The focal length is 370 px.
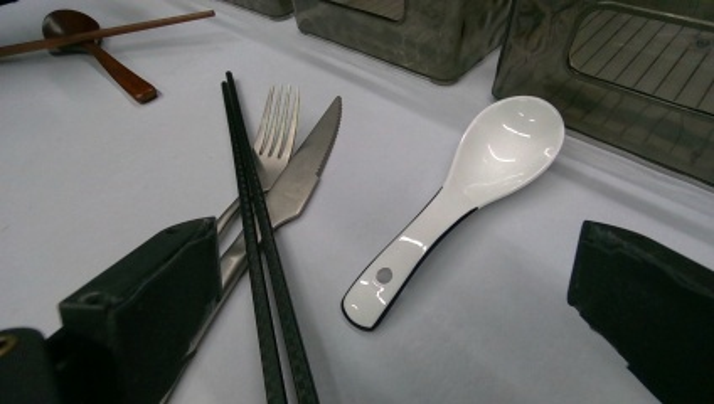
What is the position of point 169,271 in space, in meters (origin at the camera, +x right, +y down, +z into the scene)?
(-0.034, 0.013, 0.066)

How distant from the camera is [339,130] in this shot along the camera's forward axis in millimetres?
210

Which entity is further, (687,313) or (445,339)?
(445,339)

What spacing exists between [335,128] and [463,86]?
85 mm

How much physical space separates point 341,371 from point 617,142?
166 millimetres

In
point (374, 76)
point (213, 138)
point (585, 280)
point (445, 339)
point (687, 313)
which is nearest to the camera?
point (687, 313)

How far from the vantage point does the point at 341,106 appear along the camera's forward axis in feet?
0.735

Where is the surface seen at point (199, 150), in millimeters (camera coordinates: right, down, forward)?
(-91, -30, 212)

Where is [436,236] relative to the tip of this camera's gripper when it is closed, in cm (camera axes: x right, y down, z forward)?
(2.3, 0.7, 3.2)

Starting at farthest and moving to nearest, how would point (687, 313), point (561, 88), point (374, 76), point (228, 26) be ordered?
1. point (228, 26)
2. point (374, 76)
3. point (561, 88)
4. point (687, 313)

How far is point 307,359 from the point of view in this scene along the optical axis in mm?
126

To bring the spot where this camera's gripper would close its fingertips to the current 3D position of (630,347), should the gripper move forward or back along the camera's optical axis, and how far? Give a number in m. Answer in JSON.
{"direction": "back", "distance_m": 0.039}

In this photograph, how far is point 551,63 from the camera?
0.175 meters

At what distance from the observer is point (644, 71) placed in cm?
21.7

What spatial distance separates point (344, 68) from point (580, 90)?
146 millimetres

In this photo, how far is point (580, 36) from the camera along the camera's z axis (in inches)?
6.41

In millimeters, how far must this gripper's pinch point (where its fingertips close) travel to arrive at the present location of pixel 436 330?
48

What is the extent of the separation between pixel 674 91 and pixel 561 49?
9.0cm

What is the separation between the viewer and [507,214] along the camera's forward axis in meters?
0.161

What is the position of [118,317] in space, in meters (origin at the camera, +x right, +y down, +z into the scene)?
(-0.036, 0.017, 0.055)

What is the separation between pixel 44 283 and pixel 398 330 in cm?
15.7

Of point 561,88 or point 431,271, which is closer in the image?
point 431,271

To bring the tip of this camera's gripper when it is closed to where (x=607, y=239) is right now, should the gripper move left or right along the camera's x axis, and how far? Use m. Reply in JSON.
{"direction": "right", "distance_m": 0.044}

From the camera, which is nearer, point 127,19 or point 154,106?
point 154,106

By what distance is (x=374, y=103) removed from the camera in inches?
8.79

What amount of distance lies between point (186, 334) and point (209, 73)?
24.5 cm

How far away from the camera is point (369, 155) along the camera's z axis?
0.194 meters
